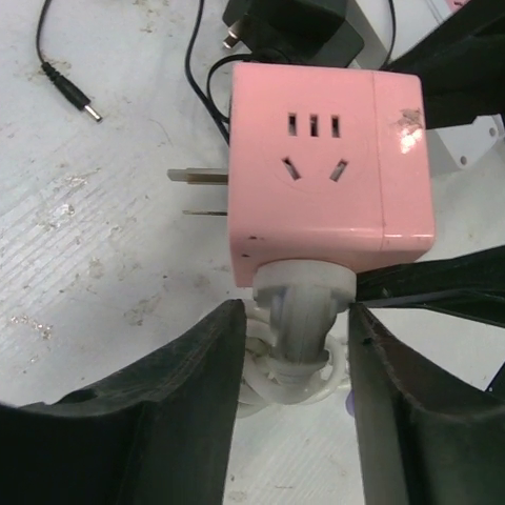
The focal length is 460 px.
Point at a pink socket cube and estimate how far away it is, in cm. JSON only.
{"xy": [329, 170], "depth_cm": 12.9}
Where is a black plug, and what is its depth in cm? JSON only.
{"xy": [68, 89], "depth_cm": 22.8}
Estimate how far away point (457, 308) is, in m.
0.16
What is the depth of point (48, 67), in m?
0.22
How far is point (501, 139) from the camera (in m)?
0.36
